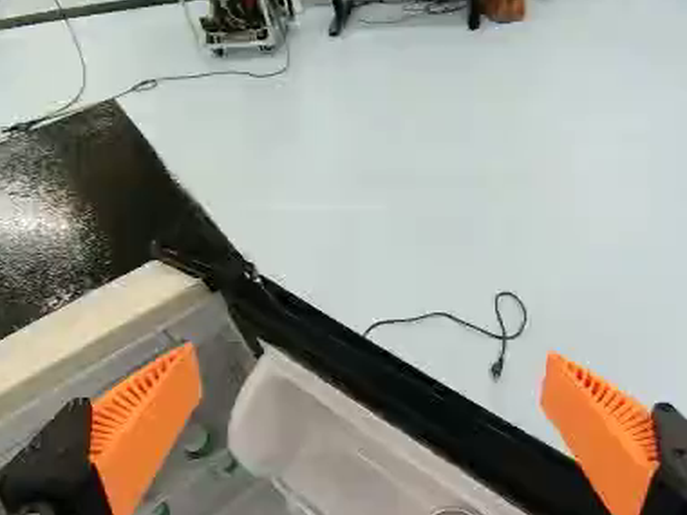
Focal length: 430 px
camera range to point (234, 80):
2.55 meters
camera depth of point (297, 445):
0.38 meters
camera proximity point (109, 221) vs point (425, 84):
point (109, 221)
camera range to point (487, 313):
1.21 meters
